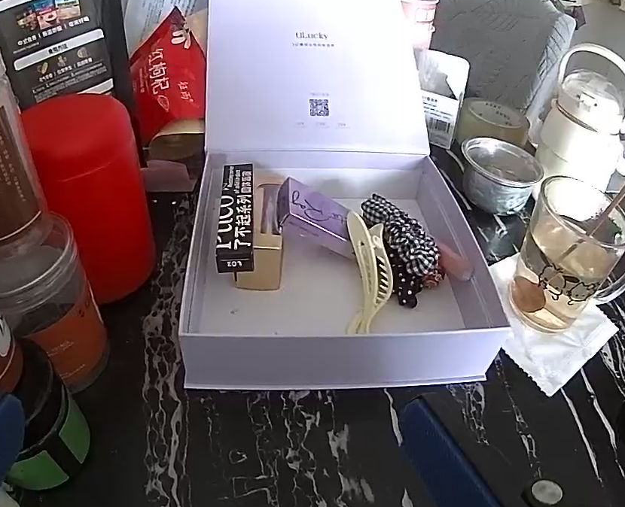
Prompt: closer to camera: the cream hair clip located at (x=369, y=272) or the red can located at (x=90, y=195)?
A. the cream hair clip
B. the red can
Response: B

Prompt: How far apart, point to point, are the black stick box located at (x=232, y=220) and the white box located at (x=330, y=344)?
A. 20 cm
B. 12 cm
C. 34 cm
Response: B

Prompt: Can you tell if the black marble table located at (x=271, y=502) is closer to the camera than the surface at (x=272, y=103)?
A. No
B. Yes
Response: B

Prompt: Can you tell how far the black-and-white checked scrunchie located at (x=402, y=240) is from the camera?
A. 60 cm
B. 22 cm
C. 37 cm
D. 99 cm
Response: C

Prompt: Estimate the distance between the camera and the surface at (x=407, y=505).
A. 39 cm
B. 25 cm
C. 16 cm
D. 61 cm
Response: B

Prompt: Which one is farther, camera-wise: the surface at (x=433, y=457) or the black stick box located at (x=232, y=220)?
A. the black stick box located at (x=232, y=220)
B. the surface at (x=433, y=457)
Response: A

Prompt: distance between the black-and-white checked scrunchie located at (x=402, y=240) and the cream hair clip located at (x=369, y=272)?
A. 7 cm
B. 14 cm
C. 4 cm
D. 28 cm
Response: C

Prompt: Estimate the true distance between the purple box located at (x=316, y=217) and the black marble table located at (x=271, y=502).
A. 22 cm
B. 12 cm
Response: A

